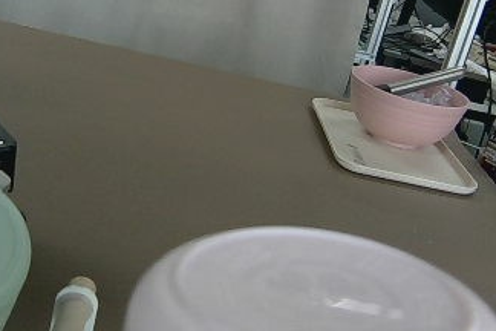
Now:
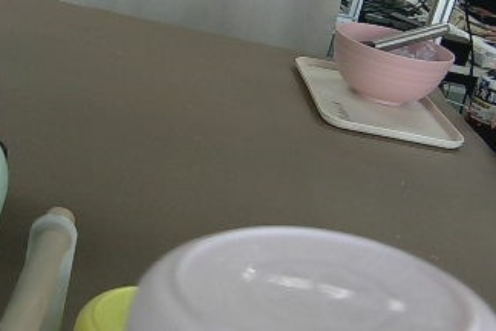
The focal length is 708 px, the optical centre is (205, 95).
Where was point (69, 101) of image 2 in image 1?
[91, 144]
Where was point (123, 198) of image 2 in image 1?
[140, 244]
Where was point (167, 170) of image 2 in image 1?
[184, 216]
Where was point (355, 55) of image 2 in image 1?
[371, 99]
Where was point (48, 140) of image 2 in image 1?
[70, 184]
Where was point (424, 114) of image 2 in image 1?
[439, 158]
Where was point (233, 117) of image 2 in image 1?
[249, 160]
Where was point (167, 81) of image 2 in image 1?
[186, 123]
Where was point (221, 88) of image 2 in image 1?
[238, 130]
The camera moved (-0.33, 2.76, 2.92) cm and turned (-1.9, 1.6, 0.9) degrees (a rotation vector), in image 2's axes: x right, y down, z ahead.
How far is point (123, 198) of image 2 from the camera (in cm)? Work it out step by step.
Match in image 1: (140, 244)
Lens distortion: small
Corrected for the turn = (140, 244) rotated by (1.9, -1.6, -0.9) degrees = (123, 221)
Shift in y = 221 − 198 = 23 px
Pixels from centre = 221 − 95 = 126 px
Depth = (focal length × move down − pixels from centre × move ahead) / shift = (708 × 2.76 − 126 × 2.92) / 23 = (1954.08 − 367.92) / 23 = 1586.16 / 23 = 69.0 cm
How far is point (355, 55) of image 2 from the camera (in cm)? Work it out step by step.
Match in image 1: (371, 99)
Lens distortion: small
Corrected for the turn = (371, 99) rotated by (1.9, -1.6, -0.9) degrees = (350, 73)
Shift in y = 73 − 55 = 18 px
Pixels from centre = 73 − 95 = -22 px
Depth = (focal length × move down − pixels from centre × move ahead) / shift = (708 × 2.76 − (-22) × 2.92) / 18 = (1954.08 − (-64.24)) / 18 = 2018.32 / 18 = 112.1 cm
